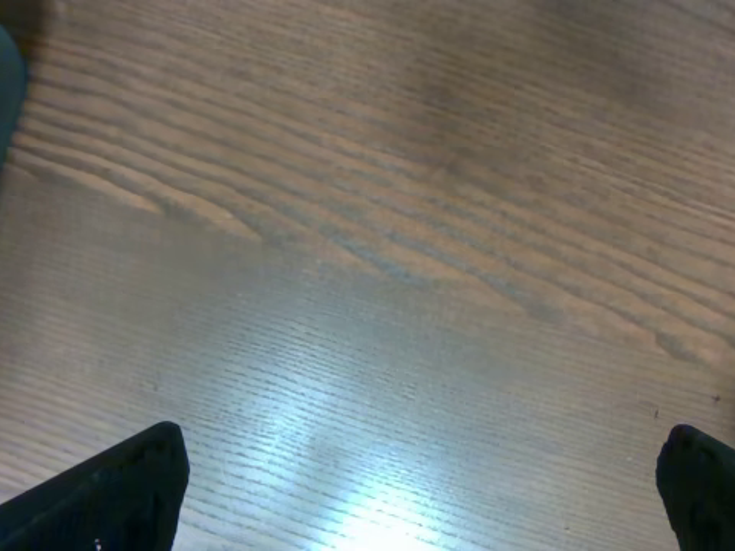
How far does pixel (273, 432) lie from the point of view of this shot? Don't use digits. Thirty-one centimetres.
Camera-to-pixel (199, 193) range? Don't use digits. Thirty centimetres.
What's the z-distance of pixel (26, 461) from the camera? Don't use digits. Thirty-two centimetres.
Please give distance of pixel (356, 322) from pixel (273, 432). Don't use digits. Eight centimetres.
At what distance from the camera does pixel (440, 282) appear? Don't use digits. Twenty-nine centimetres.
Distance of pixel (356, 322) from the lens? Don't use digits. Thirty centimetres.
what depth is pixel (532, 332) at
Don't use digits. Twenty-nine centimetres.
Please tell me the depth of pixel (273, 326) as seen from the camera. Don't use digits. Thirty centimetres.
